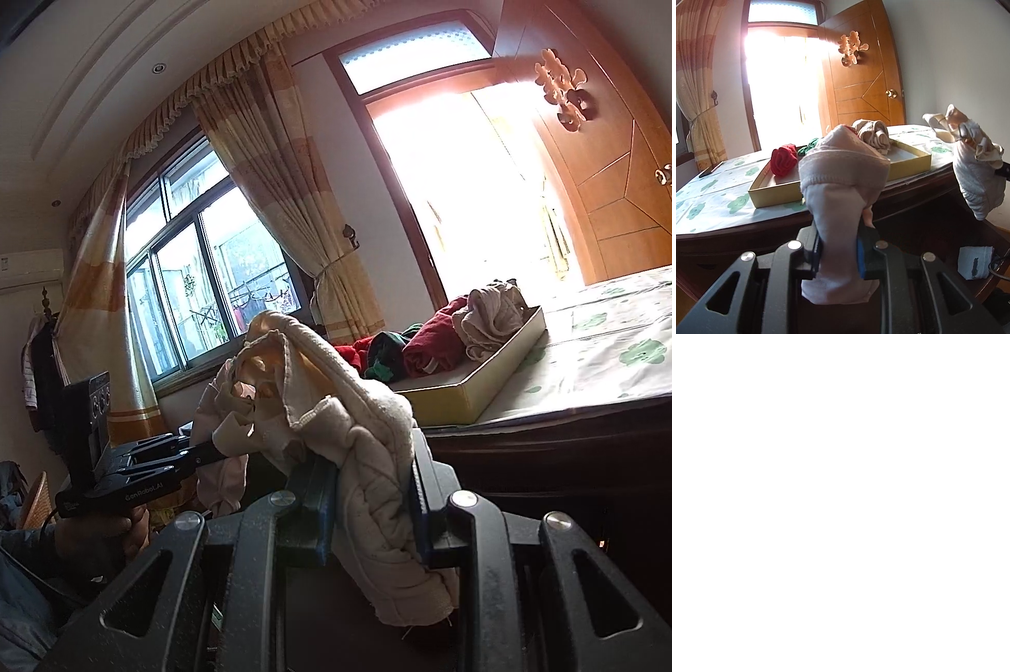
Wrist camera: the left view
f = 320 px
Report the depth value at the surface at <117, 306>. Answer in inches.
69.7 in
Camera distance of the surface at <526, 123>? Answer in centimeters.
108.0 cm
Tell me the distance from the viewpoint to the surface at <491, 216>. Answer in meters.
2.454 m
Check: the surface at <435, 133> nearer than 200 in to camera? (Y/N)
Y
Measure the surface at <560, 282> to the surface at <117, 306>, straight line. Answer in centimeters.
352.2 cm
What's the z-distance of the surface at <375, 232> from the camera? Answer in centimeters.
138.7 cm
